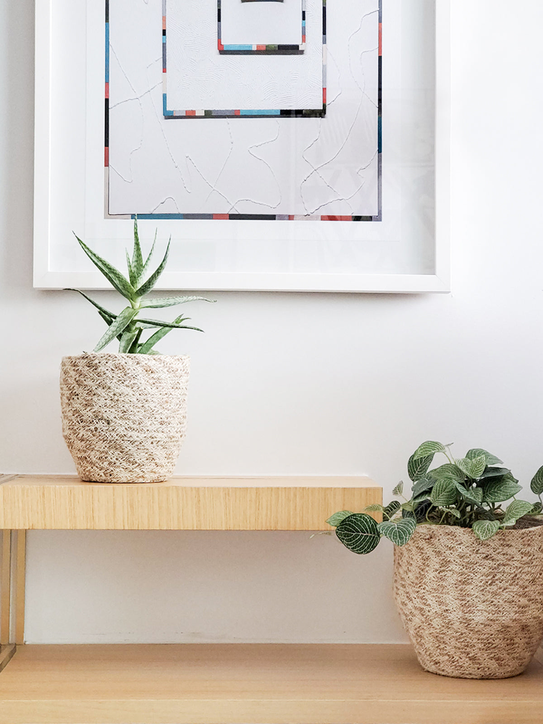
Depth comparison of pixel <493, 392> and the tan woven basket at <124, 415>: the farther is pixel <493, 392>.
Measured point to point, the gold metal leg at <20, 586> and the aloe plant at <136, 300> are 0.39 metres apart.
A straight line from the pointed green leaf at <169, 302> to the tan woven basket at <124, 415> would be 0.14 metres long.
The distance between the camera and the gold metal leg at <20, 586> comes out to 1.26 metres.
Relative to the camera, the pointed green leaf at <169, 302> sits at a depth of 1.17 metres.
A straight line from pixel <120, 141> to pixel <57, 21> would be 0.17 metres long.
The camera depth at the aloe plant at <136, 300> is 1.16 metres.
